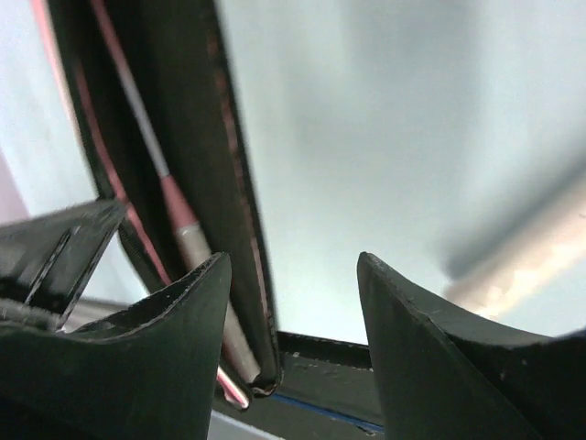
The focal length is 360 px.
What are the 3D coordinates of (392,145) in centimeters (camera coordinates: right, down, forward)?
(5.8, -4.6, 21.6)

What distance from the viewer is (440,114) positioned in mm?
195

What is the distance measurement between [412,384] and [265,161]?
0.215 m

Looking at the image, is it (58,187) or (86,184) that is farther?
(58,187)

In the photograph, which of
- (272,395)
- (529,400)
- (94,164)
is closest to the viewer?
(529,400)

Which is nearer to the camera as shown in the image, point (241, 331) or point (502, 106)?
point (502, 106)

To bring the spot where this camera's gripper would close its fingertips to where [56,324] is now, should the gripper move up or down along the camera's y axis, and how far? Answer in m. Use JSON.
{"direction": "down", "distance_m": 0.044}

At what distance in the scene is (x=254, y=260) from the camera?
0.962ft

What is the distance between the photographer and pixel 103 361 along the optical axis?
0.167 ft

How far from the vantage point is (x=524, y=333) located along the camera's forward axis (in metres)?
0.074

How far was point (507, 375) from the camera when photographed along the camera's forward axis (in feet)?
0.160

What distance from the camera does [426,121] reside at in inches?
7.90

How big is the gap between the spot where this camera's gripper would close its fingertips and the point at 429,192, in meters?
0.108

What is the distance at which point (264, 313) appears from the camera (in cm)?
30.9

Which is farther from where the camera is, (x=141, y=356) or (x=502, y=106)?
(x=502, y=106)

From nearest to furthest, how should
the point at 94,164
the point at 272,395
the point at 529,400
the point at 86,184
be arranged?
the point at 529,400 < the point at 94,164 < the point at 272,395 < the point at 86,184

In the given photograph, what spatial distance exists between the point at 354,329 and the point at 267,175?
139 millimetres

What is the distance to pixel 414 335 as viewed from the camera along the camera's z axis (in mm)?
81

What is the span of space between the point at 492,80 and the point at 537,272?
3.88 inches

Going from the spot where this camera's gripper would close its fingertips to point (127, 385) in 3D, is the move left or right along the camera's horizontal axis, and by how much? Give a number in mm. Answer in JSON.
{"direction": "left", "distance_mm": 27}

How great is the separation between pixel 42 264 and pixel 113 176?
0.218 feet

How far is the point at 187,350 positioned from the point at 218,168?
0.667 feet

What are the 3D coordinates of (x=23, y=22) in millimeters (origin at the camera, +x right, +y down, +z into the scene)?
(-296, -216, 384)

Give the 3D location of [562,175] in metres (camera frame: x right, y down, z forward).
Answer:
(0.131, -0.023, 0.174)

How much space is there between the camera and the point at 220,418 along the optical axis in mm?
450

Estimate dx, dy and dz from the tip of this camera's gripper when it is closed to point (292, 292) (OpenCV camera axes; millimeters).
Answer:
(-3, 43, 157)

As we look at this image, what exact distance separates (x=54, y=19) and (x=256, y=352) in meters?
0.288
